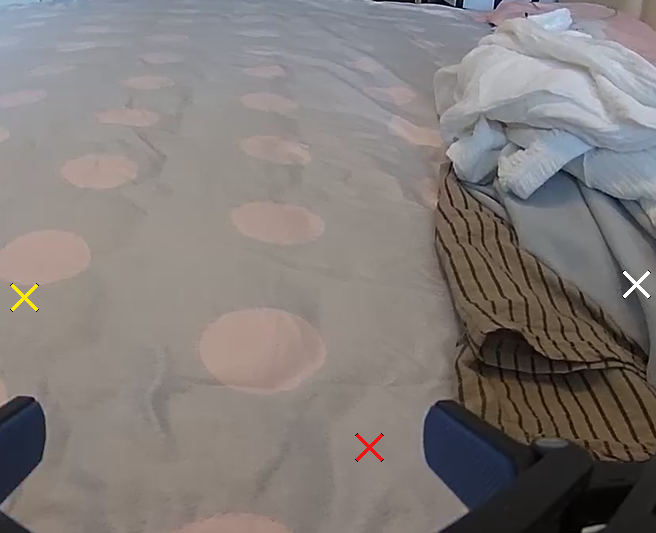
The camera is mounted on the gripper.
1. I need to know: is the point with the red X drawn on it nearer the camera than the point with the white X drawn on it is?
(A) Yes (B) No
A
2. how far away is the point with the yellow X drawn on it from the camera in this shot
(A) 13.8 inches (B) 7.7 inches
A
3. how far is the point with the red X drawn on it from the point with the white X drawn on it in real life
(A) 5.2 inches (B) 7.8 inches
B
